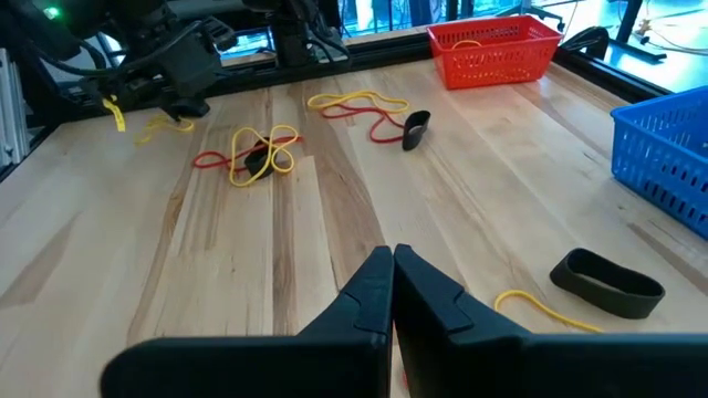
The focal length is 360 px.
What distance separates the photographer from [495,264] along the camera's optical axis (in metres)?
0.253

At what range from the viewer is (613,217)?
0.275 m

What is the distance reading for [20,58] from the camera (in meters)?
0.464

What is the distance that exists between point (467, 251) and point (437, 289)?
0.658 feet

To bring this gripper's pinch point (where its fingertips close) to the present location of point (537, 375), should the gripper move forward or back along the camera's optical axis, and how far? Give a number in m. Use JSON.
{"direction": "back", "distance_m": 0.074}

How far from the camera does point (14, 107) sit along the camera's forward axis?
1.494ft

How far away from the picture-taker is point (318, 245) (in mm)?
284

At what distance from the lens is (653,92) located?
38.2 cm

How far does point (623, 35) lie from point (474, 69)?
3083mm

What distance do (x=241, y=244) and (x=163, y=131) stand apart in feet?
0.898

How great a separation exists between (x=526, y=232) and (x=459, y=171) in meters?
0.090

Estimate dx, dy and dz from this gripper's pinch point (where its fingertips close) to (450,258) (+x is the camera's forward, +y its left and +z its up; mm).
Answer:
(152, -55, -24)

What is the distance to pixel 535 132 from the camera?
1.238 feet

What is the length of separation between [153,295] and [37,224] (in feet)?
0.605

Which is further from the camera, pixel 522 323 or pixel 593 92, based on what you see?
pixel 593 92

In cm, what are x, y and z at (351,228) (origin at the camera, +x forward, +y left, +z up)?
(29.6, 0.8, -2.3)

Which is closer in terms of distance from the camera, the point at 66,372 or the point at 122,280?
the point at 66,372

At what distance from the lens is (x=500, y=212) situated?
0.292 m

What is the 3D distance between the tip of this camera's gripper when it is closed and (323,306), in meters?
0.146

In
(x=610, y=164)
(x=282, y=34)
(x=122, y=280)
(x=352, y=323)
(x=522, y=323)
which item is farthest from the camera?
(x=282, y=34)

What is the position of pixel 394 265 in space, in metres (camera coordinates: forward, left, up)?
(0.088, -0.008, -0.016)

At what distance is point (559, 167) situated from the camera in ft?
1.076

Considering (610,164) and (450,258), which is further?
(610,164)

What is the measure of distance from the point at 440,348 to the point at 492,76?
46.9 cm

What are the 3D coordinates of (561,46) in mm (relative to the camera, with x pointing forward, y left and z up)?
(496, -279, 214)

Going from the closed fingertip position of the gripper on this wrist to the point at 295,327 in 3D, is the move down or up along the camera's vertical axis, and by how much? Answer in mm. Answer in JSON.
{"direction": "down", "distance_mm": 63}

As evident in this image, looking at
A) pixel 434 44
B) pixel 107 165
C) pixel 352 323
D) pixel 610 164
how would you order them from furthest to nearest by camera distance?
pixel 434 44 > pixel 107 165 > pixel 610 164 > pixel 352 323
